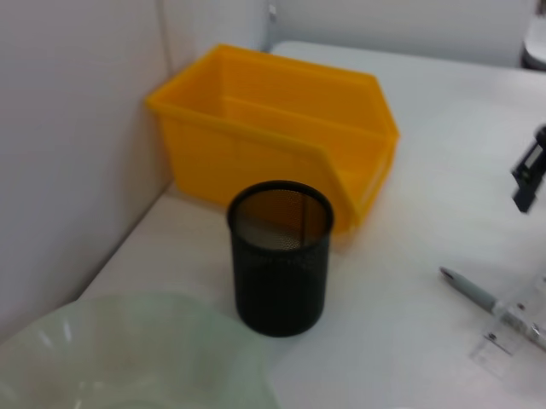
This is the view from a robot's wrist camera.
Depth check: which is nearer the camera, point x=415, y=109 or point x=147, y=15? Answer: Point x=147, y=15
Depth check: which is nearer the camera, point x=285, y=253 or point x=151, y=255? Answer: Point x=285, y=253
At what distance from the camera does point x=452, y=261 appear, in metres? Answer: 0.497 metres
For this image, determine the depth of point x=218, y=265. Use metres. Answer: 0.498 metres
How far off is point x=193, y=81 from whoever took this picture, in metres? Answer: 0.550 metres
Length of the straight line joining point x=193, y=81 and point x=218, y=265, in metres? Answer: 0.199 metres
